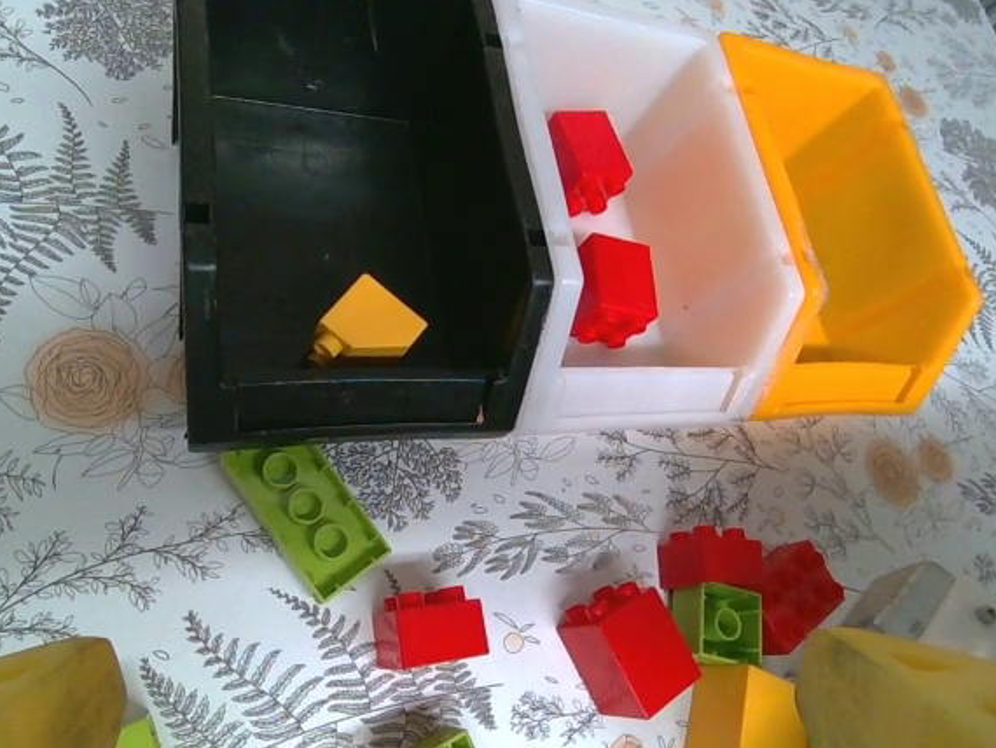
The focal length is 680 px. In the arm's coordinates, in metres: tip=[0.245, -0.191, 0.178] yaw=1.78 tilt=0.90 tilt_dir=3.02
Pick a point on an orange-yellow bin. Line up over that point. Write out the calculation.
Orange-yellow bin: pixel (881, 325)
Spot straight below the gripper: (278, 680)
Gap right in the picture ≈ 0.299 m
Gap up in the picture ≈ 0.177 m
Picture right, in the arm's axes = (cos(yaw), sin(yaw)) = (cos(1.78), sin(1.78)) = (-0.208, 0.978)
Picture up, in the arm's axes = (-sin(yaw), cos(yaw)) = (-0.978, -0.208)
Move = gap right × picture right + gap up × picture up = 0.299 × (-0.208, 0.978) + 0.177 × (-0.978, -0.208) = (-0.235, 0.256) m
New position = tip + move = (0.245, -0.191) + (-0.235, 0.256) = (0.010, 0.065) m
Distance to move = √((-0.235)² + 0.256²) = 0.348 m
Lined up before the move (within 0.02 m)? 0.348 ≥ 0.02, so no
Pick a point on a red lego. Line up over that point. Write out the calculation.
Red lego: pixel (624, 642)
Spot straight below the gripper: (278, 680)
Gap right in the picture ≈ 0.120 m
Gap up in the picture ≈ 0.013 m
Picture right, in the arm's axes = (cos(yaw), sin(yaw)) = (cos(1.78), sin(1.78)) = (-0.208, 0.978)
Picture up, in the arm's axes = (-sin(yaw), cos(yaw)) = (-0.978, -0.208)
Move = gap right × picture right + gap up × picture up = 0.120 × (-0.208, 0.978) + 0.013 × (-0.978, -0.208) = (-0.038, 0.115) m
New position = tip + move = (0.245, -0.191) + (-0.038, 0.115) = (0.207, -0.076) m
Distance to move = √((-0.038)² + 0.115²) = 0.121 m
Lined up before the move (within 0.02 m)? 0.121 ≥ 0.02, so no
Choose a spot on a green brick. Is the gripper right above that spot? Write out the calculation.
Green brick: pixel (290, 488)
Spot straight below the gripper: (278, 680)
Gap right in the picture ≈ -0.002 m
Gap up in the picture ≈ 0.067 m
Picture right, in the arm's axes = (cos(yaw), sin(yaw)) = (cos(1.78), sin(1.78)) = (-0.208, 0.978)
Picture up, in the arm's axes = (-sin(yaw), cos(yaw)) = (-0.978, -0.208)
Move = gap right × picture right + gap up × picture up = -0.002 × (-0.208, 0.978) + 0.067 × (-0.978, -0.208) = (-0.065, -0.016) m
New position = tip + move = (0.245, -0.191) + (-0.065, -0.016) = (0.180, -0.207) m
Distance to move = √((-0.065)² + (-0.016)²) = 0.067 m
Lined up (within 0.02 m)? 0.067 ≥ 0.02, so no
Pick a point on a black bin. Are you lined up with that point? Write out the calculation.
Black bin: pixel (345, 126)
Spot straight below the gripper: (278, 680)
Gap right in the picture ≈ 0.009 m
Gap up in the picture ≈ 0.243 m
Picture right, in the arm's axes = (cos(yaw), sin(yaw)) = (cos(1.78), sin(1.78)) = (-0.208, 0.978)
Picture up, in the arm's axes = (-sin(yaw), cos(yaw)) = (-0.978, -0.208)
Move = gap right × picture right + gap up × picture up = 0.009 × (-0.208, 0.978) + 0.243 × (-0.978, -0.208) = (-0.240, -0.042) m
New position = tip + move = (0.245, -0.191) + (-0.240, -0.042) = (0.005, -0.233) m
Distance to move = √((-0.240)² + (-0.042)²) = 0.244 m
Lined up (within 0.02 m)? 0.244 ≥ 0.02, so no
